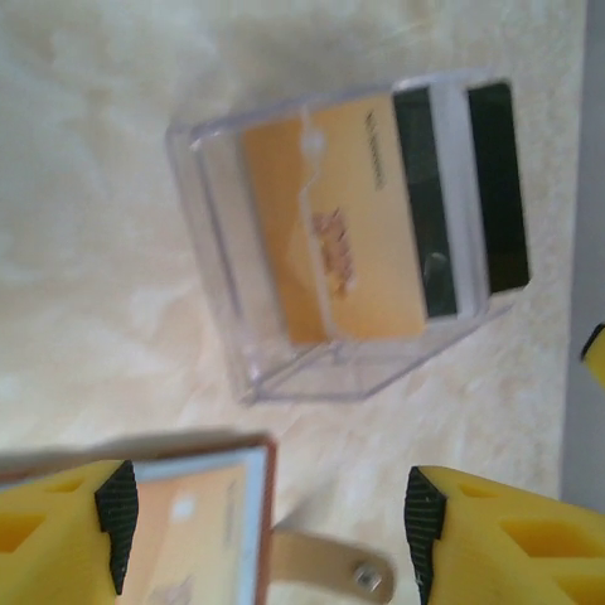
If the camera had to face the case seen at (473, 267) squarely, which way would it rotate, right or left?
right

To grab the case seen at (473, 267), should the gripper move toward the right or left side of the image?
right

